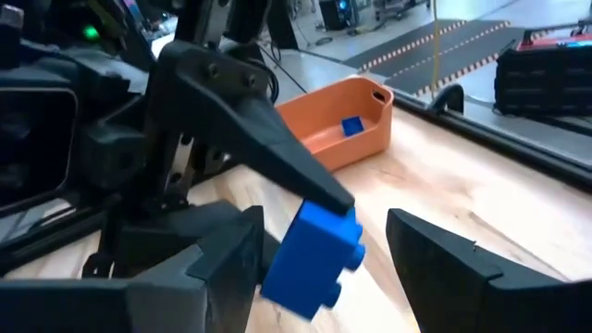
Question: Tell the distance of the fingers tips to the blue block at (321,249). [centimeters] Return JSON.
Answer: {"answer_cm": 2.2}

